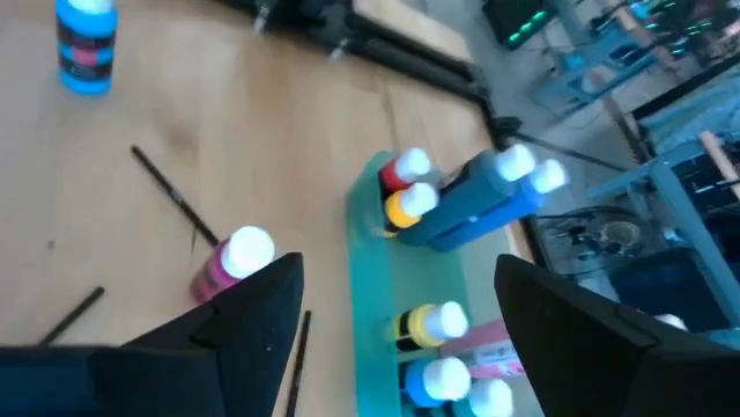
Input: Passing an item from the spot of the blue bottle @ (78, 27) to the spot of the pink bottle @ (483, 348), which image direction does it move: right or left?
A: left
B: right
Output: B
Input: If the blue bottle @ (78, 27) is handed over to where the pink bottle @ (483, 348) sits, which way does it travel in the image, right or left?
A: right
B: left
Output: A
